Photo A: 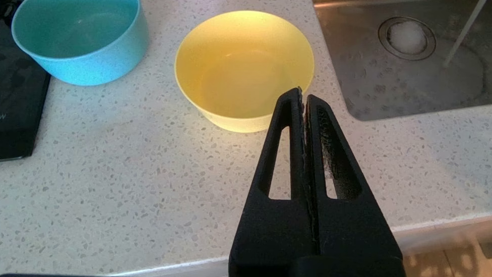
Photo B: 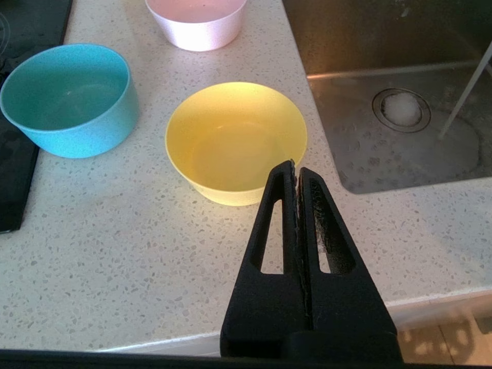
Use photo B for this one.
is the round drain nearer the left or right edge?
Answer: right
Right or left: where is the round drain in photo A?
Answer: right
